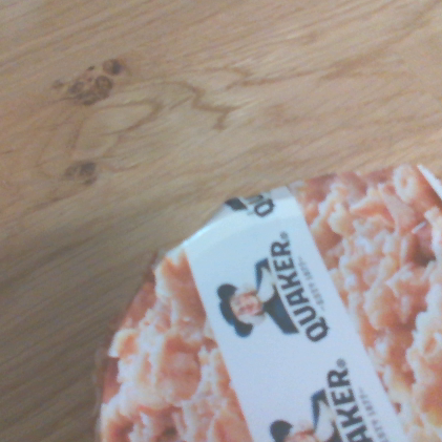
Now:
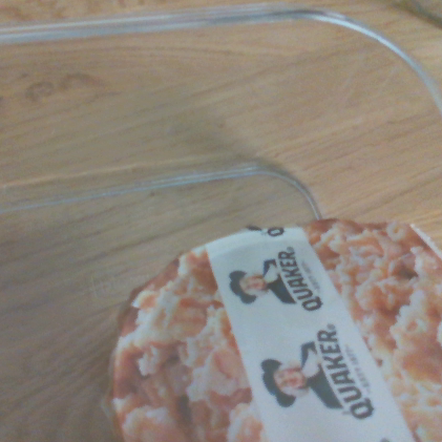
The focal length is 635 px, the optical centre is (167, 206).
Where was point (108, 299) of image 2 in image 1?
out of view
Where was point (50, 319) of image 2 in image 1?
out of view
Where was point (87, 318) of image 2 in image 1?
out of view
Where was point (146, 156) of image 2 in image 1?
out of view
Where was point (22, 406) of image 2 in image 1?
out of view
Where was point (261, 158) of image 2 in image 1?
out of view
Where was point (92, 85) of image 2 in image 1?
out of view
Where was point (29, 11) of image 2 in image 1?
out of view
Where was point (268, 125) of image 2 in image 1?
out of view
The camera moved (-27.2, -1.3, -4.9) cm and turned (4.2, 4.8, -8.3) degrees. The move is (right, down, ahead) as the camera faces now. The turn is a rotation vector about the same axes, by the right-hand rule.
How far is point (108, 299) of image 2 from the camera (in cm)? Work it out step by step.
Same point in image 1: out of view, so can't triangulate
Depth by eye ≈ 28.0 cm
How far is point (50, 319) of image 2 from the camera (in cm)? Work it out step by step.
Same point in image 1: out of view, so can't triangulate
Depth by eye ≈ 27.2 cm
